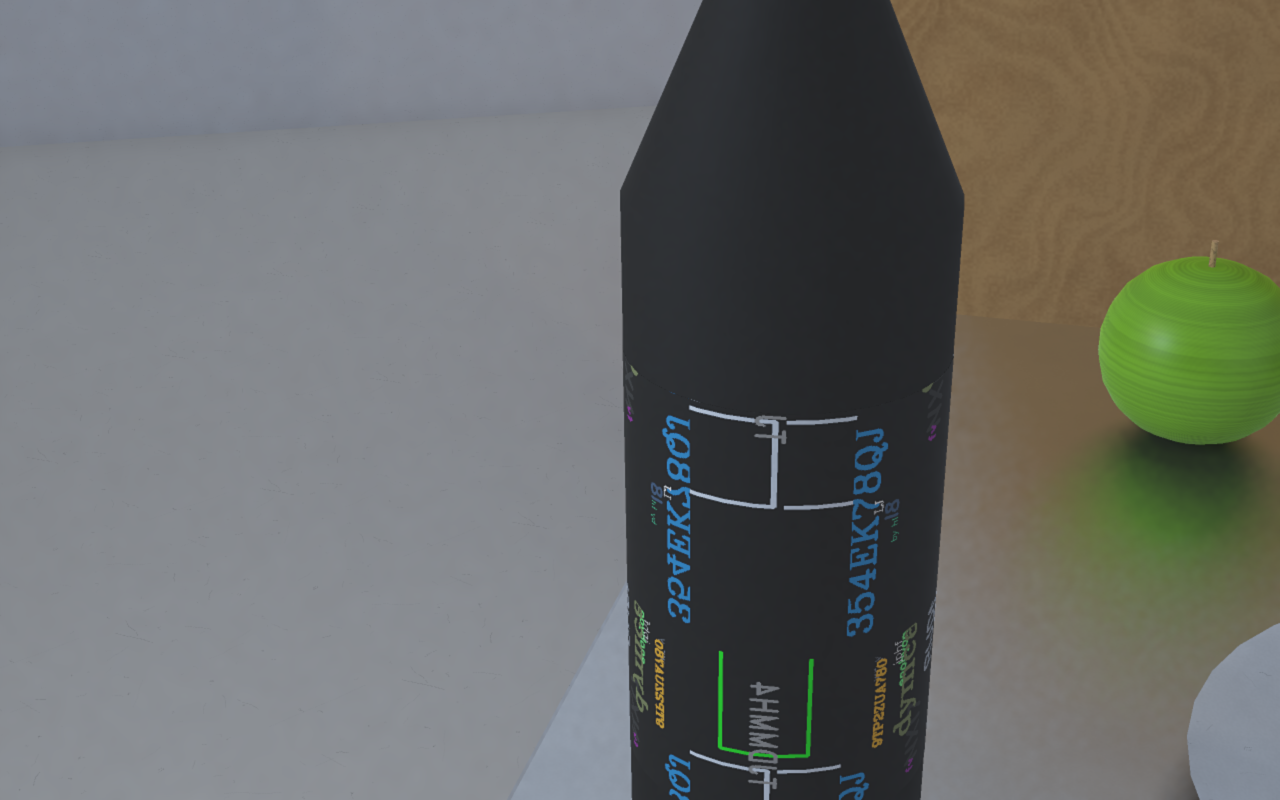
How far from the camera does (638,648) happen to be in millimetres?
410

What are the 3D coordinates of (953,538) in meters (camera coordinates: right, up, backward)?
(0.112, -0.049, -0.601)

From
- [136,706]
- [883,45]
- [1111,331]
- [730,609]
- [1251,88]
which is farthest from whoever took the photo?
[136,706]

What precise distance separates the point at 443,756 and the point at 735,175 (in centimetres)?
156.2

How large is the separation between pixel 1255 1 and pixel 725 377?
69.2 cm

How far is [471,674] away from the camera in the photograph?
1.962 metres

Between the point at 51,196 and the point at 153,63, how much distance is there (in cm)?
46.9

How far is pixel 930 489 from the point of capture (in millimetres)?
382

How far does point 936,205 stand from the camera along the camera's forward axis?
13.85 inches

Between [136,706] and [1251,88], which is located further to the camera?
[136,706]

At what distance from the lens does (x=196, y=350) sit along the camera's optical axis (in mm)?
2808

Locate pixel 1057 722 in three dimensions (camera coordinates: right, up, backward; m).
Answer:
(0.125, -0.096, -0.504)

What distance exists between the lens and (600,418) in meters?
2.559

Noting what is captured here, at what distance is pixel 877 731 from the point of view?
1.308 ft

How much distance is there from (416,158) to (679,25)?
0.741m

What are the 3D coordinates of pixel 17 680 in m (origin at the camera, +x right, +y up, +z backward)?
(-0.724, -0.326, -1.964)

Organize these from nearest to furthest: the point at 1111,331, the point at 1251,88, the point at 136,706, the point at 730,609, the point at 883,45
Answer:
the point at 883,45 → the point at 730,609 → the point at 1111,331 → the point at 1251,88 → the point at 136,706

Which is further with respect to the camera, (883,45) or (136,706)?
(136,706)

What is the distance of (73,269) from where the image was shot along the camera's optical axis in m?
3.150

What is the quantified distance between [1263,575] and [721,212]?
12.61 inches

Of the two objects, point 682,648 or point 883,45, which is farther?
point 682,648

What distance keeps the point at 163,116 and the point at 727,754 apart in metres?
3.737

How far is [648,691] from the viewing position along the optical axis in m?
0.409
